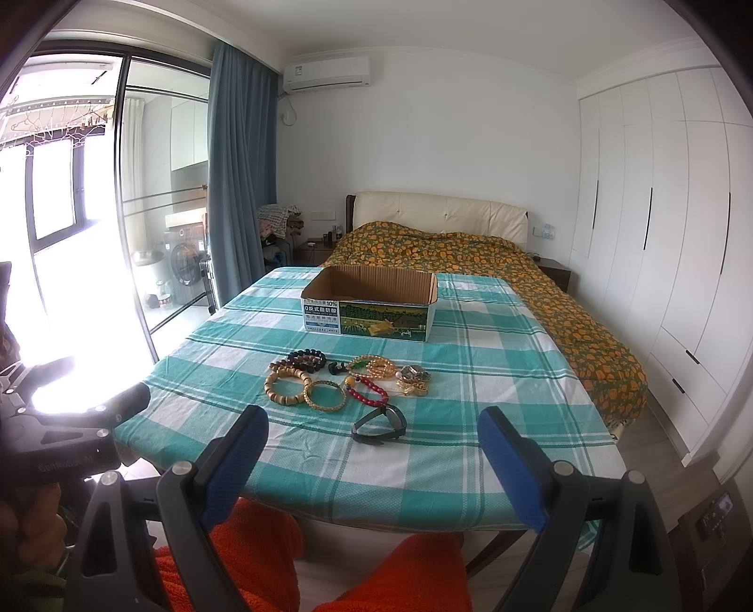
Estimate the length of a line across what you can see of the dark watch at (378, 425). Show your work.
True span ≈ 7.5 cm
Edges: (352, 437), (404, 415)
Span in the image = √((404 − 352)² + (437 − 415)²) = 56 px
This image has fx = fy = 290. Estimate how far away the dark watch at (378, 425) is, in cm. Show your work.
Distance = focal length × true span ÷ span in the image = 290 × 7.5 ÷ 56 = 38.8 cm
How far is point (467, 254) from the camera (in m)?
2.222
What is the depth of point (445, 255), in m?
2.215
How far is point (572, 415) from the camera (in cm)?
37.8
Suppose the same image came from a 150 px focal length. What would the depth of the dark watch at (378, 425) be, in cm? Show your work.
Distance = focal length × true span ÷ span in the image = 150 × 7.5 ÷ 56 = 20.1 cm
